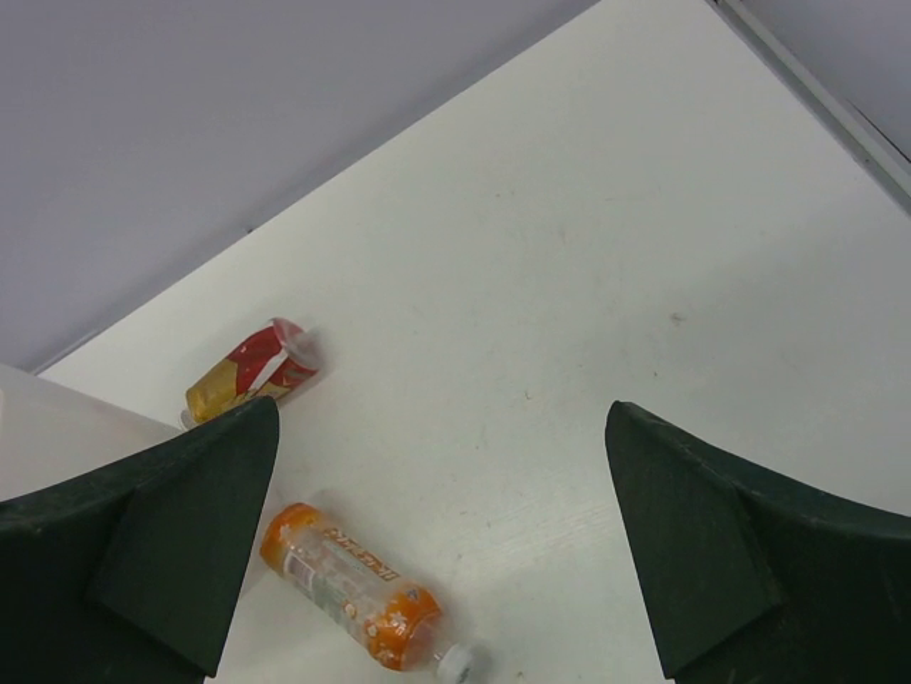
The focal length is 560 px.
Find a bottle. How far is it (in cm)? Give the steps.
Position in the image: (385, 609)
Opposite edges: (346, 628), (395, 571)
Apparent span = √((395 − 346)² + (628 − 571)²) = 75 px
True span ≈ 5.8 cm
Depth = focal length × true span ÷ apparent span = 560 × 5.8 ÷ 75 = 43.3 cm
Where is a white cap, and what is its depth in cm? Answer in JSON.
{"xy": [457, 654], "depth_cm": 43.5}
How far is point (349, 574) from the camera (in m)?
0.464
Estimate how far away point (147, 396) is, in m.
0.735
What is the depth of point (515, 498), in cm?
47.9
